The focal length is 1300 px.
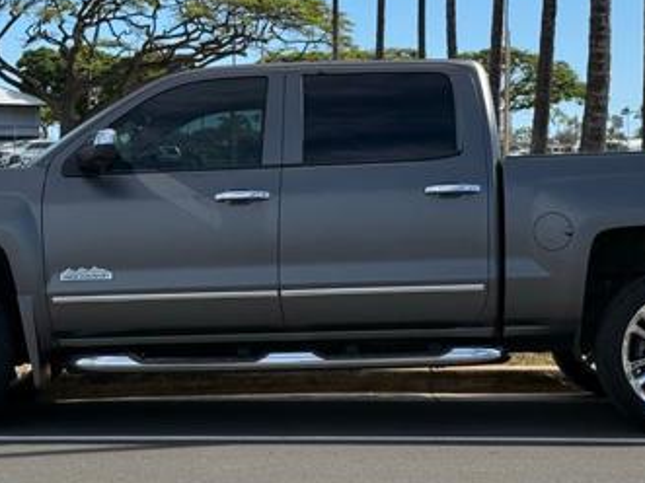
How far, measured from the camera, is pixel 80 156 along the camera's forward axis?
7148mm

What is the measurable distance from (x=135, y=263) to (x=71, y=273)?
0.36 m

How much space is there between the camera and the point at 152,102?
24.2 ft

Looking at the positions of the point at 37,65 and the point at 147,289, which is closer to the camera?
the point at 147,289

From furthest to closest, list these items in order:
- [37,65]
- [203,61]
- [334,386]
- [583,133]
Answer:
[37,65] > [203,61] > [583,133] > [334,386]

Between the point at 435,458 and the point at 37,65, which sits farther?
the point at 37,65

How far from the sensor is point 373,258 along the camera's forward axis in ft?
23.4

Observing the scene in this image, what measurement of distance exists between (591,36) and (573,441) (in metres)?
10.3

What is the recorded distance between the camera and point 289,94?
7367mm

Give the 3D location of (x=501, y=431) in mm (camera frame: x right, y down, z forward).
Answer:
(1037, 1098, 7577)

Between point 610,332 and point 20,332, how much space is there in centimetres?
332

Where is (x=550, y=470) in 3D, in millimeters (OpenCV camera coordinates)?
(1143, 1147, 6574)

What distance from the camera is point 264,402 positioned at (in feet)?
28.2

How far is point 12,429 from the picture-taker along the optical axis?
762 cm

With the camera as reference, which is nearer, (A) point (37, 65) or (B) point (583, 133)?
(B) point (583, 133)

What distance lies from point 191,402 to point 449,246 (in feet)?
7.71

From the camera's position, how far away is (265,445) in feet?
23.5

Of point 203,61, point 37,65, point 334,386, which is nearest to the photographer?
point 334,386

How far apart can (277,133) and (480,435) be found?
207cm

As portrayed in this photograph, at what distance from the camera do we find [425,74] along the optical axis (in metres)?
7.45

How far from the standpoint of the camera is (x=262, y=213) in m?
7.13

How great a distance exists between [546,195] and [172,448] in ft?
8.07

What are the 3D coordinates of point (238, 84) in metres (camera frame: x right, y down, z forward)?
(-0.48, -0.90, 7.41)
